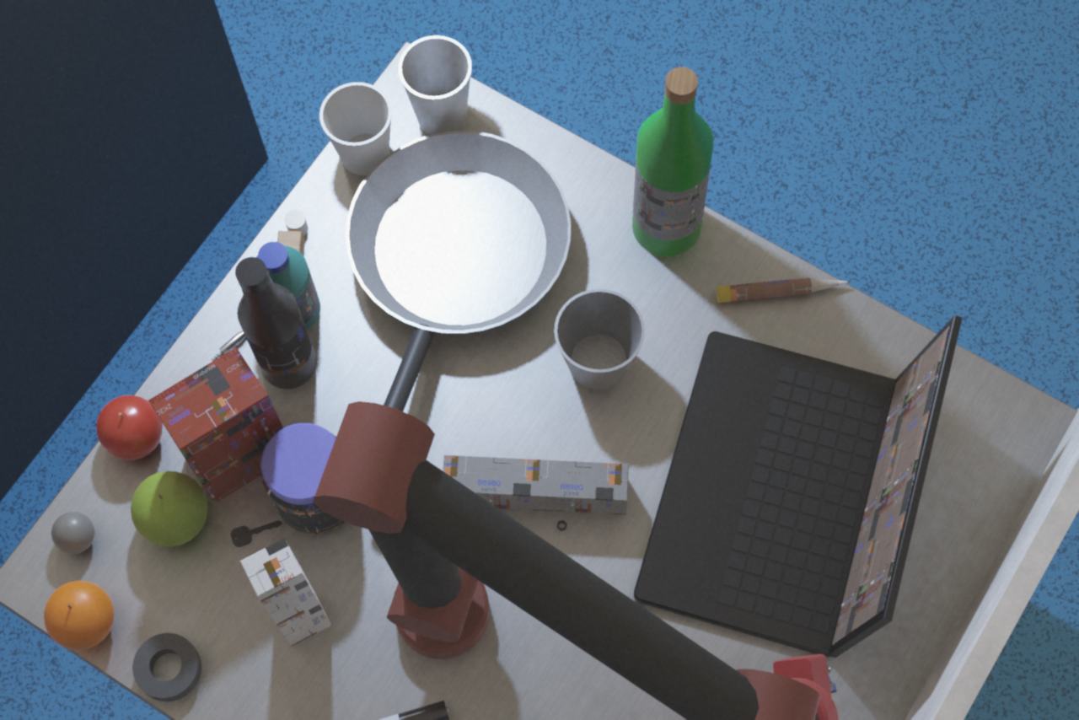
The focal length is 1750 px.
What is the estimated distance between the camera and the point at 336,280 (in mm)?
1891

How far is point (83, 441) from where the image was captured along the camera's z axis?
2.485 m

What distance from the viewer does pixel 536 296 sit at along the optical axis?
183.8 cm

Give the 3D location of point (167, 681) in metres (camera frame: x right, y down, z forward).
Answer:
(-0.365, 0.315, 1.711)

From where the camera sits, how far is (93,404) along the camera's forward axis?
8.222 ft

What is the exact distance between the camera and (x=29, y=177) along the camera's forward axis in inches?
82.09

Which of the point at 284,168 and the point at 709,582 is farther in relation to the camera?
the point at 284,168

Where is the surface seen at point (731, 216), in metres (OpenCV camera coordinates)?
(0.285, -0.214, 2.597)

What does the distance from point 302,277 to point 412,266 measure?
0.492 ft

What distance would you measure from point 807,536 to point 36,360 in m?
1.118

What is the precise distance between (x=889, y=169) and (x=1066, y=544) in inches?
24.21

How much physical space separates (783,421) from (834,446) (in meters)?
0.058

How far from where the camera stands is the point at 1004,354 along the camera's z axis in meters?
2.505

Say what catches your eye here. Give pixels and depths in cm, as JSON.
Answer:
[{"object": "pan", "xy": [456, 238], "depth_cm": 190.2}, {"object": "cup", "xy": [437, 77], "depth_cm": 193.8}]

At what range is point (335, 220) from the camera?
1918 mm

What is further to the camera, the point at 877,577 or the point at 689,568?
the point at 689,568

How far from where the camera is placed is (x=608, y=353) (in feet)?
6.062

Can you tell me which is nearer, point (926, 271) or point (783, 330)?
point (783, 330)
